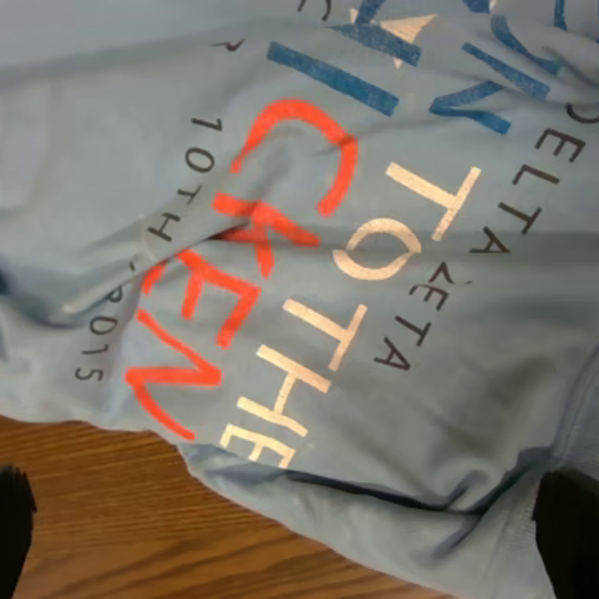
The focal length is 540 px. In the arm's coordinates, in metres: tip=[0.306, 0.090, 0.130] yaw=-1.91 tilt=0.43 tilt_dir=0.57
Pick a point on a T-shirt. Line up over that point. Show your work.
T-shirt: pixel (375, 242)
Where the gripper would land: (400, 328)
Error right in the image ≈ -0.012 m
Error up in the image ≈ 0.036 m
Image right, in the arm's axes = (cos(yaw), sin(yaw)) = (cos(-1.91), sin(-1.91)) = (-0.333, -0.943)
Image up, in the arm's axes = (-sin(yaw), cos(yaw)) = (0.943, -0.333)
Move = error right * image right + error up * image up = -0.012 * (-0.333, -0.943) + 0.036 * (0.943, -0.333) = (0.038, -0.001) m
New position = tip + move = (0.306, 0.090) + (0.038, -0.001) = (0.344, 0.089) m
Distance to move = sqrt(0.038^2 + (-0.001)^2) = 0.038 m
Lined up before moving (within 0.02 m)? 0.038 >= 0.02, so no
